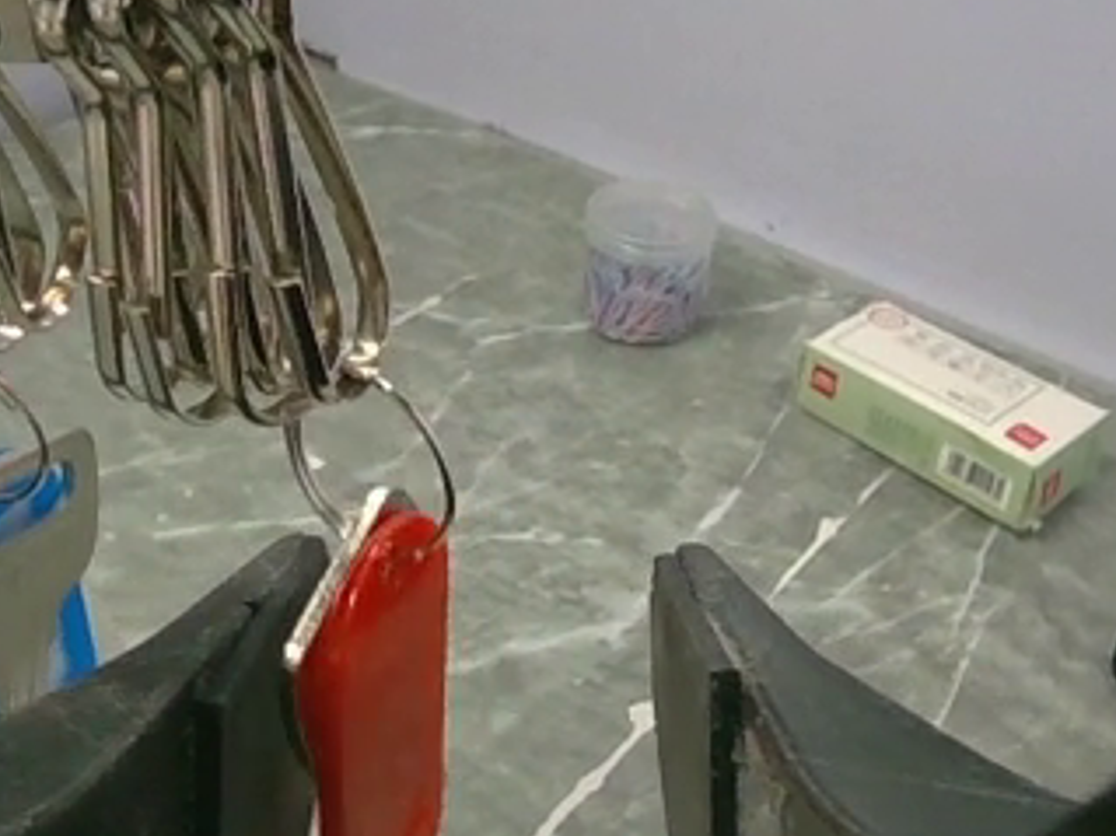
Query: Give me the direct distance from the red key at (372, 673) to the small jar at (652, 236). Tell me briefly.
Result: Roughly 50.4 cm in a straight line.
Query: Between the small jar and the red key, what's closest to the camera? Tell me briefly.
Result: Pretty sure it's the red key.
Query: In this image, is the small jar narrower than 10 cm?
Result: Yes.
